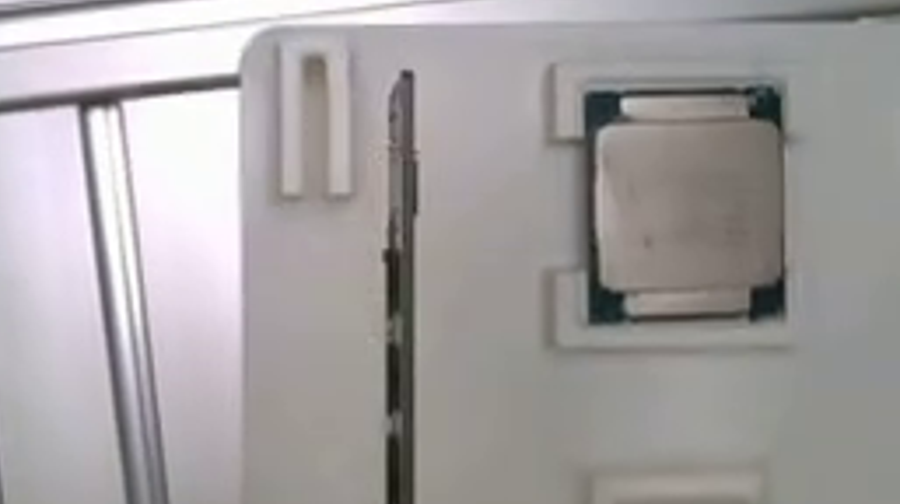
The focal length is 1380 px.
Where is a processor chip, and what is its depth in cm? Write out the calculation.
Pixel: (684, 162)
Endpoints: (683, 93), (688, 317)
Size in the image = sqrt((688 - 683)^2 + (317 - 93)^2) = 224 px
Actual size: about 5.0 cm
Depth = focal length * actual size / size in the image = 1380 * 5.0 / 224 = 30.8 cm
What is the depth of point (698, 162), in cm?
30.7
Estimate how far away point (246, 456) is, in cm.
32.6
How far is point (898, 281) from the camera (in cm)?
32.2
